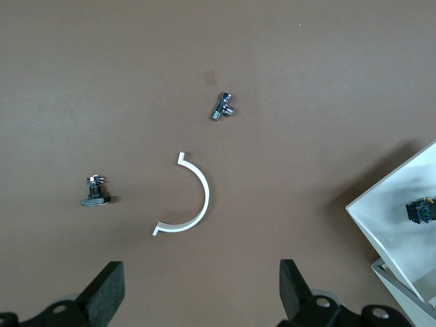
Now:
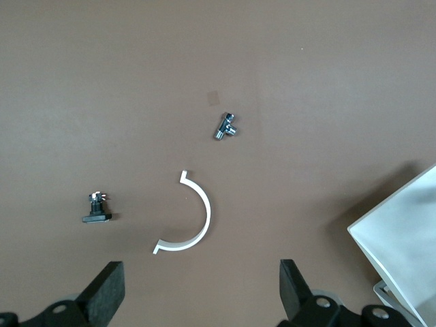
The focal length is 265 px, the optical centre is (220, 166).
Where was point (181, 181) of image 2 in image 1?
[179, 163]
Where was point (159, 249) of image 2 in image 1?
[159, 231]
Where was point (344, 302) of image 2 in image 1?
[342, 280]
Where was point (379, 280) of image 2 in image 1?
[377, 258]
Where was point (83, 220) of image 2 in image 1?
[82, 203]
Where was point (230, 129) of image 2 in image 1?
[227, 109]
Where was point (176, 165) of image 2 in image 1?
[173, 147]
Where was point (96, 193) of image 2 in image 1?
[94, 177]
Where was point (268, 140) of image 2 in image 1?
[266, 120]
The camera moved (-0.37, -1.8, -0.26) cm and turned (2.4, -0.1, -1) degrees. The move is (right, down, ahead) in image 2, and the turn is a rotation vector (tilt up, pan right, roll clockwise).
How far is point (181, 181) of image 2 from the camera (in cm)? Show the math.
Match in image 1: (179, 163)
Lens distortion: small
Without the rotation = (179, 163) rotated by (-2.4, 0.1, 1) degrees = (179, 173)
Parallax in y = 173 - 181 = -8 px, too small to triangulate
Depth ≈ 56.5 cm
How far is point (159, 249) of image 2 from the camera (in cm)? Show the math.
Match in image 1: (159, 231)
Lens distortion: small
Without the rotation = (159, 231) rotated by (-2.4, 0.1, 1) degrees = (158, 242)
Parallax in y = 242 - 249 = -7 px, too small to triangulate
Depth ≈ 59.6 cm
